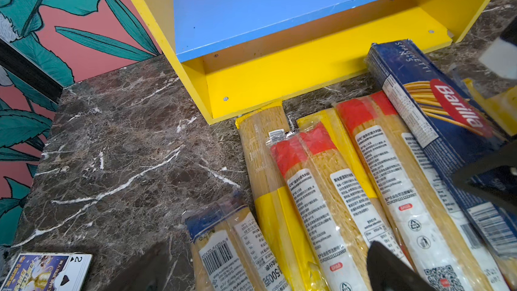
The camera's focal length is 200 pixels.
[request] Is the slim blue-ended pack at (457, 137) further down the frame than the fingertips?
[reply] no
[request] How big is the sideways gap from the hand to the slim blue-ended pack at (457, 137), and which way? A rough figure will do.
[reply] right: 20 cm
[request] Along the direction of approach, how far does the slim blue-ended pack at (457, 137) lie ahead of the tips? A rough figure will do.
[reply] about 13 cm
